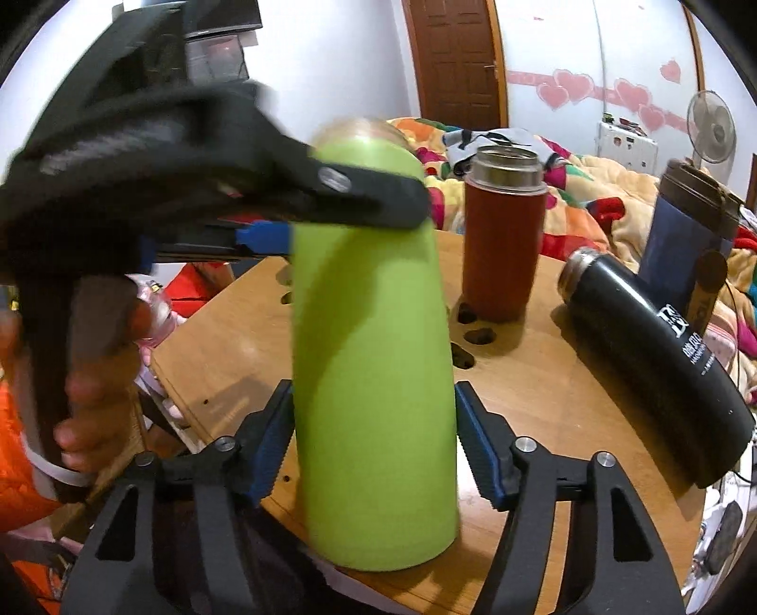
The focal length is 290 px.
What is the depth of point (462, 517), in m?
0.120
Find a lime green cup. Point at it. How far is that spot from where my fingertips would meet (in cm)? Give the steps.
Where the fingertips would meet: pixel (374, 395), depth ≈ 12.9 cm
Lime green cup: pixel (374, 393), depth ≈ 8.5 cm
Forward = object depth − fingertip depth = 8.5 − 12.9 = -4.4 cm
Right of the fingertips ≈ 0.0 cm
Down from the fingertips ≈ -1.3 cm
Total distance = √(forward² + right² + down²) = √((-4.4)² + 0.0² + (-1.3)²) = 4.6 cm
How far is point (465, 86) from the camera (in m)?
1.906
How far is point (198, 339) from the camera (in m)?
0.259
